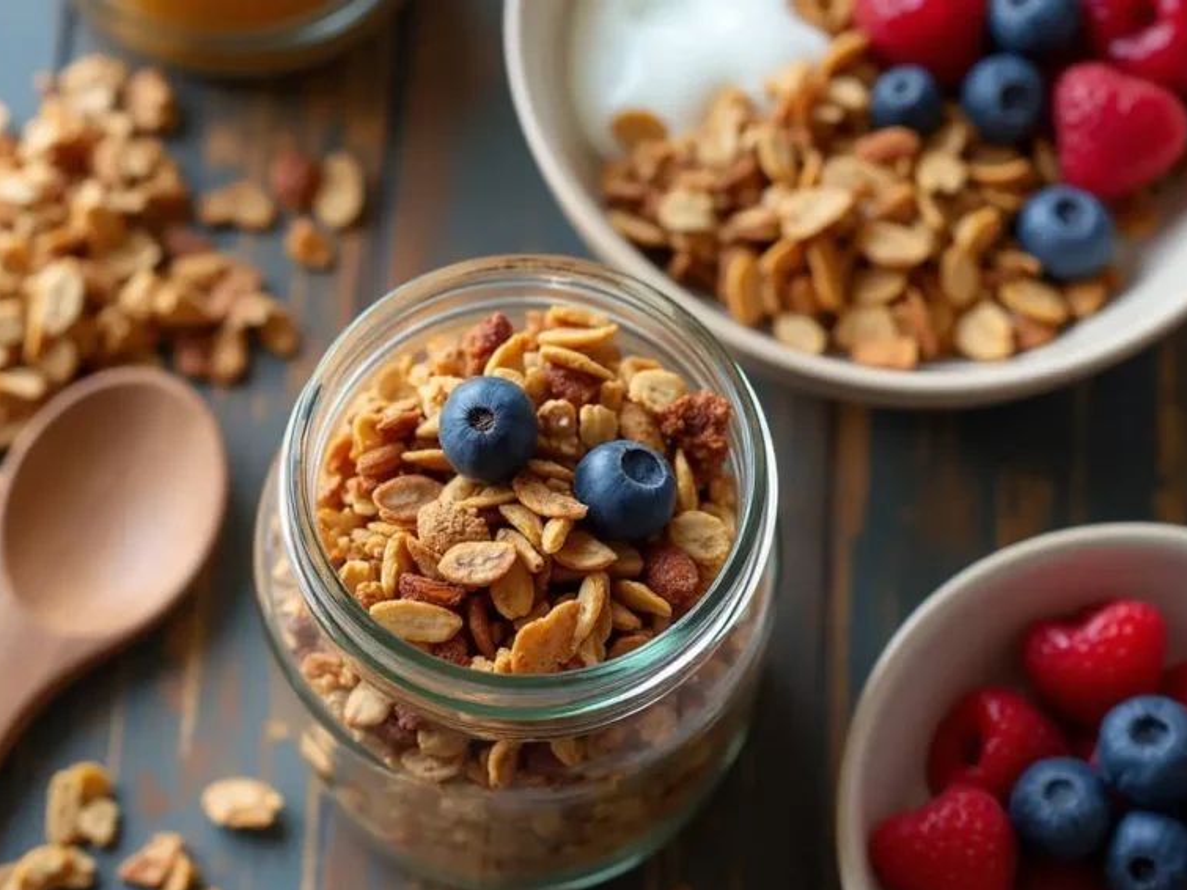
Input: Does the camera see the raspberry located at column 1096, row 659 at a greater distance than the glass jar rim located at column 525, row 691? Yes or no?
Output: Yes
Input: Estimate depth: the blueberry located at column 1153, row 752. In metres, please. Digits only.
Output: 0.372
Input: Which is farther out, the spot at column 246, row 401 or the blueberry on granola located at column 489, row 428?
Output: spot at column 246, row 401
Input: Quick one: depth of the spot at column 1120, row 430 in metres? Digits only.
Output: 0.425
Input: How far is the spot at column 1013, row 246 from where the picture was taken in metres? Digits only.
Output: 0.421
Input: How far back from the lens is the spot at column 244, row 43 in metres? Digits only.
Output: 0.440
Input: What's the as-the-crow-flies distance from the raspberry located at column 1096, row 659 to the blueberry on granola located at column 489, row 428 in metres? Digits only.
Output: 0.111
